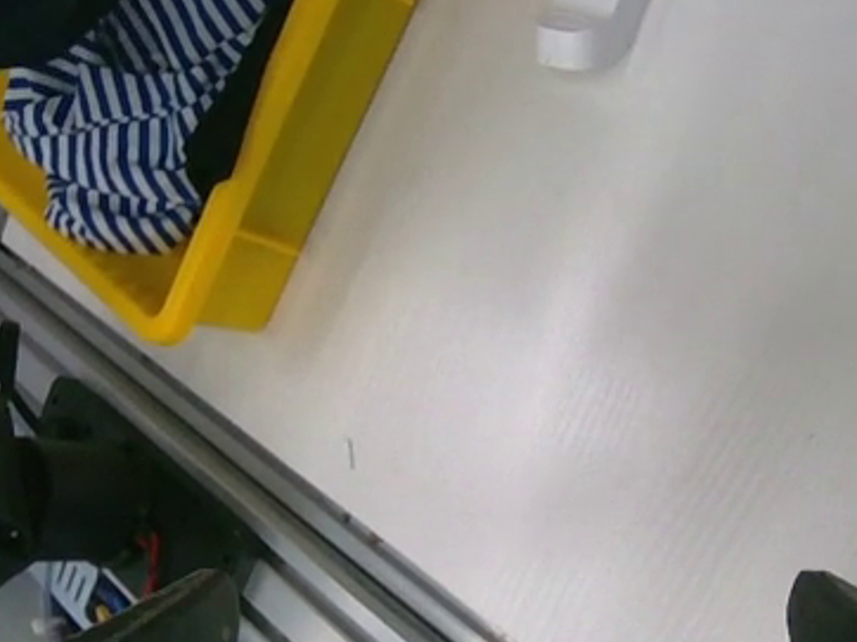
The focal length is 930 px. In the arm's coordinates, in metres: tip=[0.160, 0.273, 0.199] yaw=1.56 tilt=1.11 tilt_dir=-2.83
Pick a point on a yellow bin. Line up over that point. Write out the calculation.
Yellow bin: at (311, 114)
Spot straight below the gripper: (827, 591)
Offset right in the image ≈ -0.205 m
Offset up in the image ≈ 0.208 m
Image right, in the arm's axes = (cos(yaw), sin(yaw)) = (cos(1.56), sin(1.56)) = (0.011, 1.000)
Image up, in the arm's axes = (-sin(yaw), cos(yaw)) = (-1.000, 0.011)
Move = offset right * image right + offset up * image up = -0.205 * (0.011, 1.000) + 0.208 * (-1.000, 0.011) = (-0.210, -0.203) m
New position = tip + move = (0.160, 0.273) + (-0.210, -0.203) = (-0.050, 0.070) m
Distance to move = sqrt((-0.210)^2 + (-0.203)^2) = 0.292 m
Lined up already (within 0.02 m)? 0.292 >= 0.02, so no
